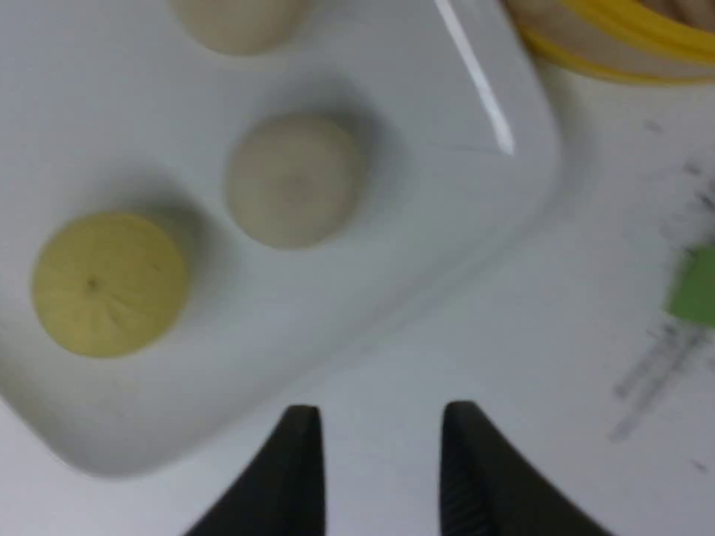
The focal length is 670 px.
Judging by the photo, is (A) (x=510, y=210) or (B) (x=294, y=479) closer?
(B) (x=294, y=479)

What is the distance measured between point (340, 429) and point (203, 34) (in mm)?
175

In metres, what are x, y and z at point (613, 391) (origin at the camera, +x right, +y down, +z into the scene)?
(0.119, 0.057, 0.315)

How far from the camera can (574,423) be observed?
0.315 m

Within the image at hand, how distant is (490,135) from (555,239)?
0.058 metres

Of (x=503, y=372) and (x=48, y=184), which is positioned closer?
(x=48, y=184)

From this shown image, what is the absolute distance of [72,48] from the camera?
10.50 inches

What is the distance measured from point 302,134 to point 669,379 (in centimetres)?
20.6

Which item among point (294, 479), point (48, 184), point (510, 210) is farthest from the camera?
point (510, 210)

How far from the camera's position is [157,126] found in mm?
274

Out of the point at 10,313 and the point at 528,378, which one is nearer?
the point at 10,313

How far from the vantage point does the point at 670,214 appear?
1.001ft

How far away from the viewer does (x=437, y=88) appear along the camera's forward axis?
27.8cm

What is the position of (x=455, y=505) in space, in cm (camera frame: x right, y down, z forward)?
(1.5, 3.6, 10.2)

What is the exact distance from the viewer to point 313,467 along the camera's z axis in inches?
3.88

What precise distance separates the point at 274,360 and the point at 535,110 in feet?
0.493

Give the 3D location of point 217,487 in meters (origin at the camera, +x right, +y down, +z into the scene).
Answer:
(-0.063, 0.099, 0.302)

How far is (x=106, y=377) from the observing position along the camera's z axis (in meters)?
0.284

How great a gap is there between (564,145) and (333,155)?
4.34 inches

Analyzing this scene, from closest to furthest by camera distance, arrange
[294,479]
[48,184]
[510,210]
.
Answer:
[294,479] < [48,184] < [510,210]

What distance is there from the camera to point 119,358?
11.16 inches

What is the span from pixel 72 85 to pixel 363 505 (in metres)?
0.219

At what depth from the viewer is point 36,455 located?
292 millimetres
